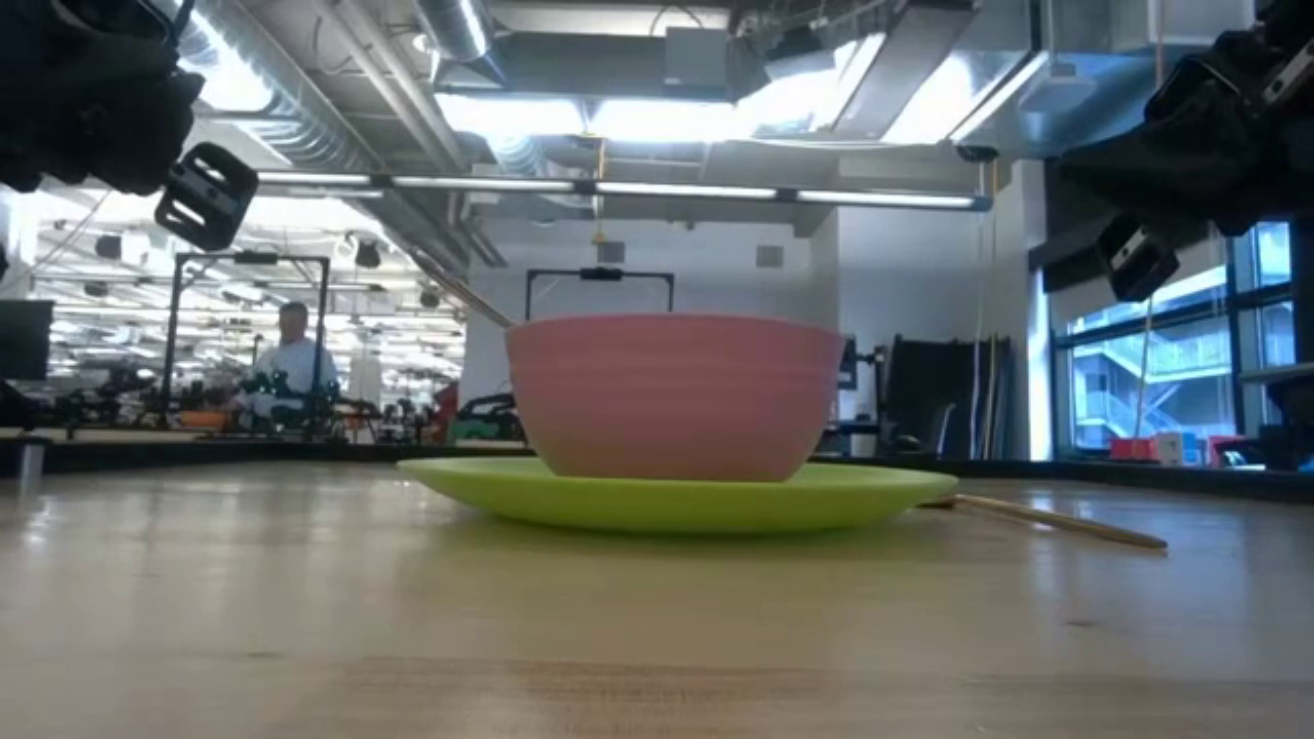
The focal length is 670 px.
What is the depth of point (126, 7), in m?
0.348
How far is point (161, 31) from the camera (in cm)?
36.3
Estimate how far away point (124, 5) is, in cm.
34.7
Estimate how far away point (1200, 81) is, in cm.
39.1
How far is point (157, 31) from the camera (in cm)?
36.2
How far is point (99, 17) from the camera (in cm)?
34.1
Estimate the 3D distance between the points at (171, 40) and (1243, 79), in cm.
60.0
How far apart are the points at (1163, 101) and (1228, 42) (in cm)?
4.1
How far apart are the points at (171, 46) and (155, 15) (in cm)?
2.2
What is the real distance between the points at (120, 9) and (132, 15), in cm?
0.6
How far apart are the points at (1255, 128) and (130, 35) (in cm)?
57.8
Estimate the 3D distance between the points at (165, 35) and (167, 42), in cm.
1.5
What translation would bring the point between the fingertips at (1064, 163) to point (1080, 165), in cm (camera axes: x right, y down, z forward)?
0.4, 0.4, -0.9
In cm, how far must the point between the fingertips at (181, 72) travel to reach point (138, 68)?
1.5
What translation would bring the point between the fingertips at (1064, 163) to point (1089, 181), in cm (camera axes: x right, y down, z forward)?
1.3, 1.1, -0.2
